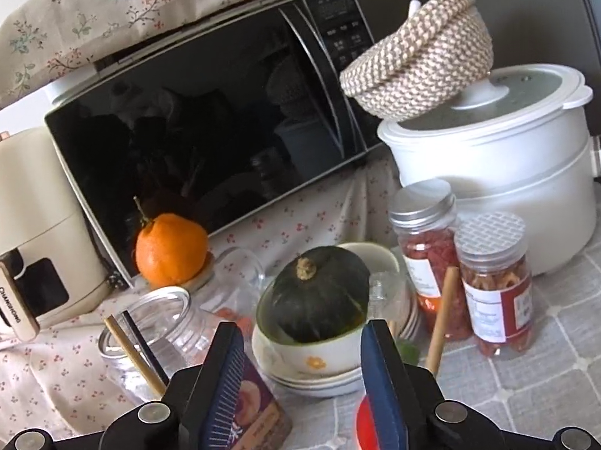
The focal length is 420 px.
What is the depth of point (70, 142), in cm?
45.1
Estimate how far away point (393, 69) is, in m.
0.37
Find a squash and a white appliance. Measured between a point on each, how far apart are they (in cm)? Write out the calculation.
Squash: pixel (318, 298), depth ≈ 36.4 cm
White appliance: pixel (31, 260), depth ≈ 50.8 cm
Difference across the image ≈ 40.5 cm
Depth difference = 50.8 - 36.4 = 14.4 cm
Distance = √(difference across the image² + depth difference²) = √(40.5² + 14.4²) = 43.0 cm
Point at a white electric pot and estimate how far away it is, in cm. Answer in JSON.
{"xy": [510, 144], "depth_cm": 32.4}
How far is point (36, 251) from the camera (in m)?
0.51
